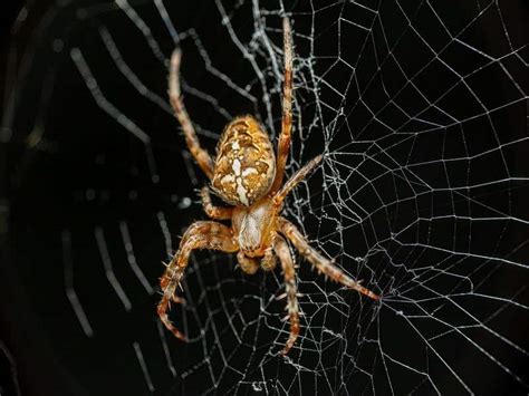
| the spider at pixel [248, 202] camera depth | 0.068 m |
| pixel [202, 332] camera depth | 0.085 m |
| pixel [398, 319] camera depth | 0.064 m |
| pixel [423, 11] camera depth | 0.064 m |
